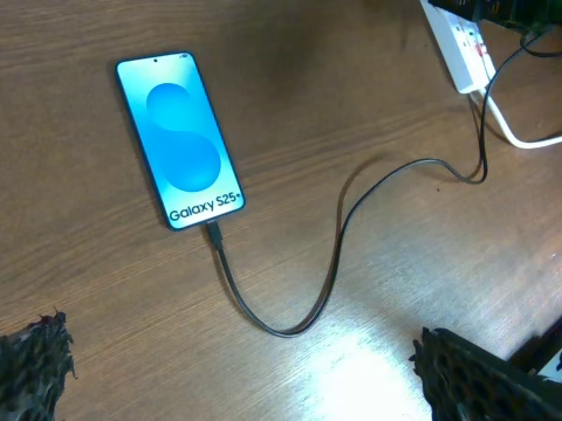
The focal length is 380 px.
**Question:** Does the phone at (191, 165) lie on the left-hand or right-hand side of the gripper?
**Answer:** Left!

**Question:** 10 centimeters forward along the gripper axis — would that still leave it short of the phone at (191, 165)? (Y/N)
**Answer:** Y

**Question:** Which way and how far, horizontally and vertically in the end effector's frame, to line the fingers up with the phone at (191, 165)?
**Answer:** Left: 5.3 centimeters / down: 4.2 centimeters

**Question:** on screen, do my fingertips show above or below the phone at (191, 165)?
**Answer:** Below

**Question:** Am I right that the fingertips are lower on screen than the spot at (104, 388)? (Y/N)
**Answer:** N

